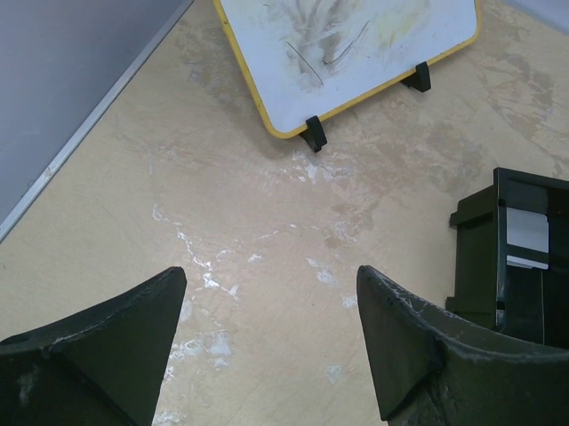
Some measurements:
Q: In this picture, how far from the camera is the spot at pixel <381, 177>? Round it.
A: about 38 centimeters
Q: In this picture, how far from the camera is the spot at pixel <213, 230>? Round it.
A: about 35 centimeters
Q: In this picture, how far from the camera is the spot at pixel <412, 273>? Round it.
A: about 36 centimeters
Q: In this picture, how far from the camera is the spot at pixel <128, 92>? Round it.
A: about 37 centimeters
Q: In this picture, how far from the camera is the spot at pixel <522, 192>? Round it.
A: about 34 centimeters
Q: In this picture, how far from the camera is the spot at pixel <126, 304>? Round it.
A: about 10 centimeters
